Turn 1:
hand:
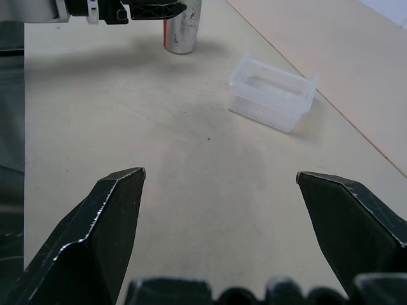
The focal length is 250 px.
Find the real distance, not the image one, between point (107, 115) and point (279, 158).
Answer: In the real scene, point (107, 115) and point (279, 158) are separated by 206 mm, point to point.
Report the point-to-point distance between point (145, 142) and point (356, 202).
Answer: Point (145, 142) and point (356, 202) sit about 234 mm from each other.
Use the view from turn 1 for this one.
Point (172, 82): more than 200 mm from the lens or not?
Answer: yes
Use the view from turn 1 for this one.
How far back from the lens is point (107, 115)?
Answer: The distance from the camera to point (107, 115) is 295 mm.
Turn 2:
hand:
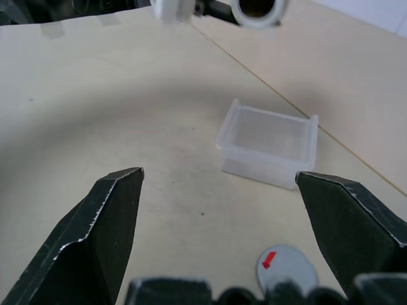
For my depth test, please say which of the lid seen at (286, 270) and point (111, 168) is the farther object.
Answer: Measured from the camera, the farther of the lid seen at (286, 270) and point (111, 168) is point (111, 168).
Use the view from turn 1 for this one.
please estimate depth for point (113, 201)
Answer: Point (113, 201) appears at a camera distance of 71 mm.
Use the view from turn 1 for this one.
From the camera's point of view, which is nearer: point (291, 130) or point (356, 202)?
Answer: Looking at point (291, 130) and point (356, 202), the camera sits closer to point (356, 202).
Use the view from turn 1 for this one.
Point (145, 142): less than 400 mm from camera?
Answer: yes
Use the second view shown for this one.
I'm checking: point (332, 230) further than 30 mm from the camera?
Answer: yes
